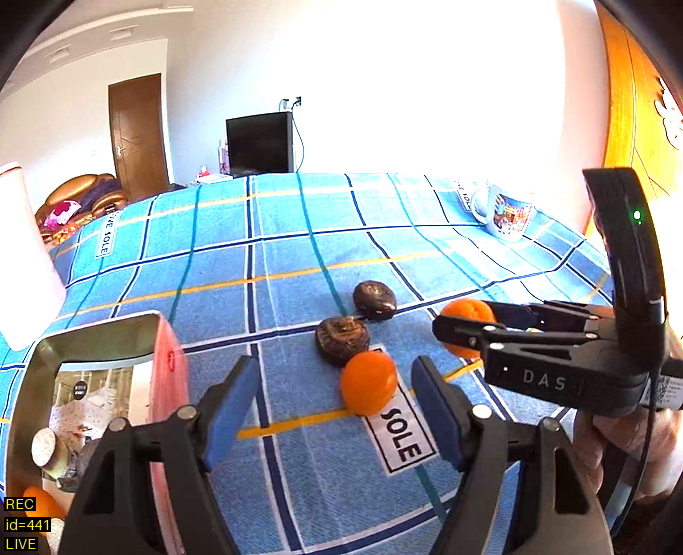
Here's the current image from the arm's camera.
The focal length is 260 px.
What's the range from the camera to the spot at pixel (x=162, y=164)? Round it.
316 cm
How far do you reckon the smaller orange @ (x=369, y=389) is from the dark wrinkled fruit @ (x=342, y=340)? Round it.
4 cm
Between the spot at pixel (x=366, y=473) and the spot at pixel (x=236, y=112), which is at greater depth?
the spot at pixel (x=236, y=112)
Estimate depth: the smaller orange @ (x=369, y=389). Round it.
14 cm
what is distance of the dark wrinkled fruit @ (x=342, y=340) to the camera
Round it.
17 cm
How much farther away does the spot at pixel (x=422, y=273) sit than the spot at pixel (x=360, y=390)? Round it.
14 cm
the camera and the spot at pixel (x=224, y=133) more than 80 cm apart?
yes
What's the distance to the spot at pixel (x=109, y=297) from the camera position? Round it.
22 cm
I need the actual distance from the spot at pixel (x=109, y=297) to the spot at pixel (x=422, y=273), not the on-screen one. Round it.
37 cm
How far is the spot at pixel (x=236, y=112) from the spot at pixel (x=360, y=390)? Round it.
245 cm
